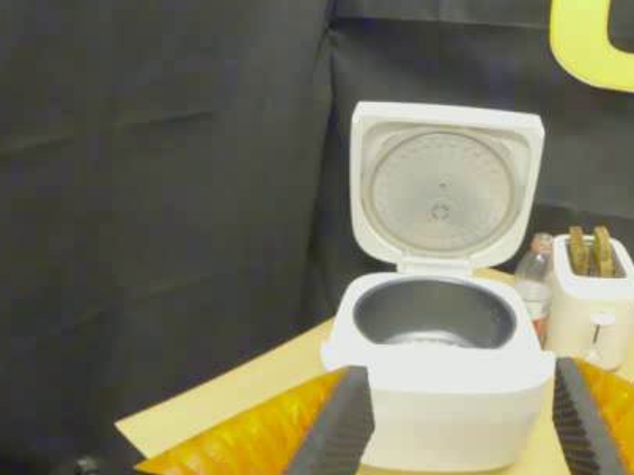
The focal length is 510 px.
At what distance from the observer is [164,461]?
10.1 cm

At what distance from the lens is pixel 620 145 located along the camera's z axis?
861mm

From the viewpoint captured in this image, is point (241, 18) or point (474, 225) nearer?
point (474, 225)

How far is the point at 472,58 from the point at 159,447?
1042mm

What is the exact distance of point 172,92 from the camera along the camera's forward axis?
3.178 feet

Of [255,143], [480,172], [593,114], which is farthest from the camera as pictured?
[255,143]

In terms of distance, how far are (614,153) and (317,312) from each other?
39.52 inches

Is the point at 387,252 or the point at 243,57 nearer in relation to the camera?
the point at 387,252

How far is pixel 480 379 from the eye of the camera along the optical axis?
45.8 centimetres

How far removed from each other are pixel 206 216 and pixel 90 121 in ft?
1.24

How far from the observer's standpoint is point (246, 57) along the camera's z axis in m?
1.07

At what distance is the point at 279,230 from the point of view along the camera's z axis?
1.33 metres

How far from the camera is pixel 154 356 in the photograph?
3.708 feet

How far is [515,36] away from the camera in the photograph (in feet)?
3.04

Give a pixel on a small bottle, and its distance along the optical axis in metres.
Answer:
[535, 274], 0.722 metres

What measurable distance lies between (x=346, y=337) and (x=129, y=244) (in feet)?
1.97

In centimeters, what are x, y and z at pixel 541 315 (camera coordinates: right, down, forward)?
(34.9, 15.3, 73.9)

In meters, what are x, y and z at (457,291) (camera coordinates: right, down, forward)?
(0.200, 0.093, 0.710)
